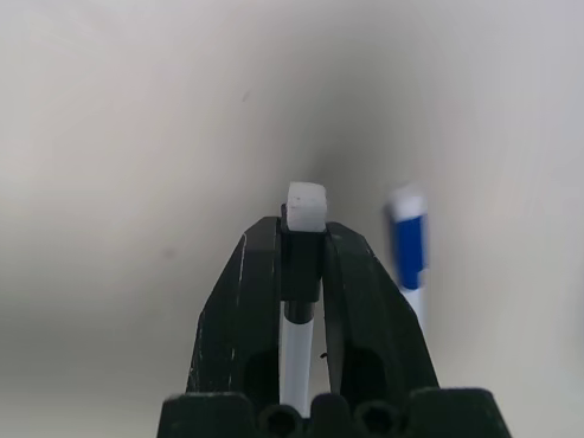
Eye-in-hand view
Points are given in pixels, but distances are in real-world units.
| range the spot at (257, 394) to the spot at (248, 27) | 4.3 inches. |
| farther from viewpoint the spot at (450, 71) vs the spot at (257, 394) | The spot at (450, 71). |
| the spot at (391, 239) or the spot at (38, 161) farther away | The spot at (391, 239). |
